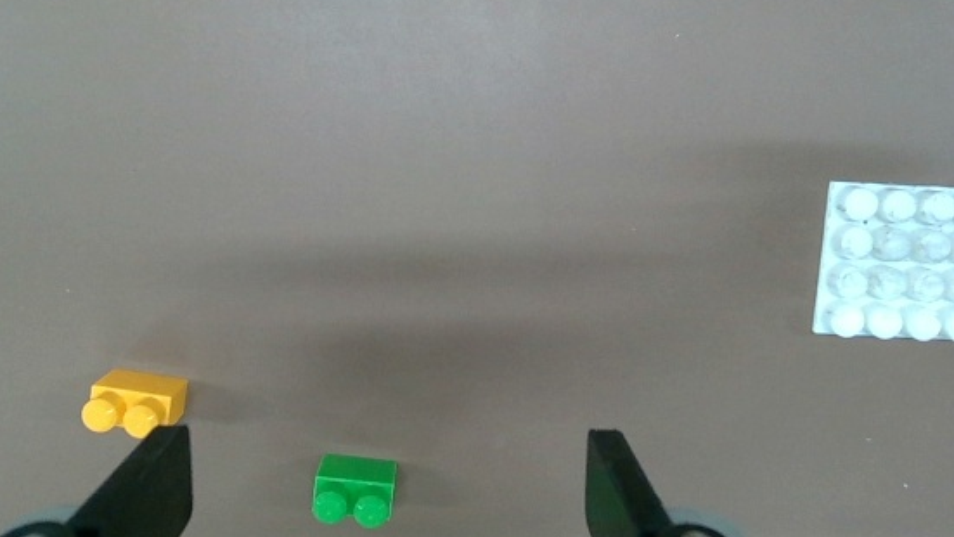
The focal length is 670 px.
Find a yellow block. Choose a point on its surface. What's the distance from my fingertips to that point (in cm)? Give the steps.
Where the fingertips would meet: pixel (392, 443), depth ≈ 16.4 cm
Yellow block: pixel (130, 399), depth ≈ 51.9 cm
Ahead = object depth - fingertip depth = 51.9 - 16.4 = 35.5 cm
Right of the fingertips ≈ -22.6 cm
Down from the fingertips ≈ 10.1 cm
Distance = √(ahead² + right² + down²) = √(35.5² + (-22.6)² + 10.1²) = 43.3 cm
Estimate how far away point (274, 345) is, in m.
0.556
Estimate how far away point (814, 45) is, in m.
0.533
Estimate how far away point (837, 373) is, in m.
0.565
